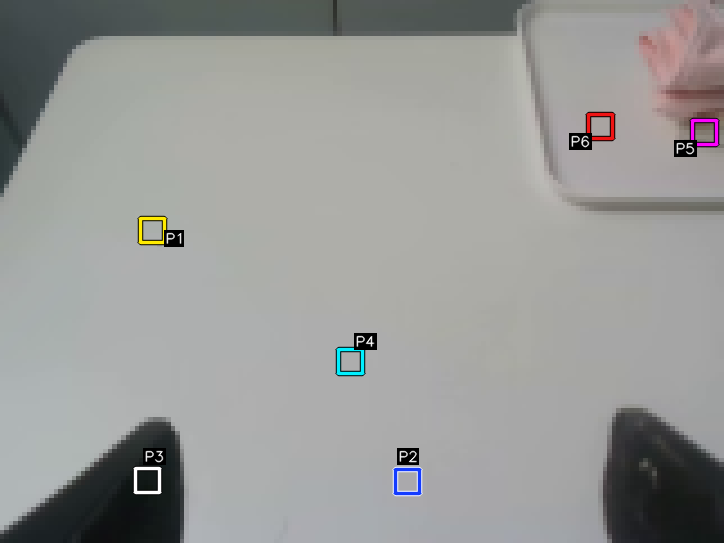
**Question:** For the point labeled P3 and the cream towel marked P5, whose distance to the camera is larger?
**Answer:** the cream towel marked P5

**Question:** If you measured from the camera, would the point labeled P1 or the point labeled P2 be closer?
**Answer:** the point labeled P2

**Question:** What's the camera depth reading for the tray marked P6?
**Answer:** 0.541 meters

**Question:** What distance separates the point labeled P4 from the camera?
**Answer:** 0.405 meters

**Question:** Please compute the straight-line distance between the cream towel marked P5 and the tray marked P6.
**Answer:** 0.076 meters

